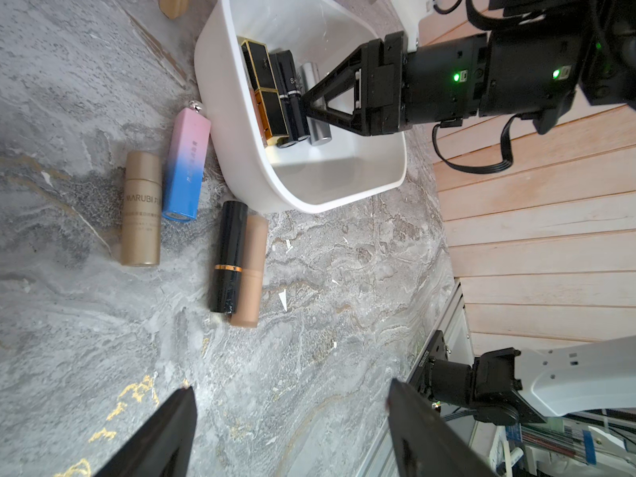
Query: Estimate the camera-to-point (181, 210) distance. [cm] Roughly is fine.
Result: 16
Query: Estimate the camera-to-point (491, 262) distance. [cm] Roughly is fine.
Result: 67
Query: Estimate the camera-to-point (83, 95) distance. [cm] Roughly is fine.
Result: 14
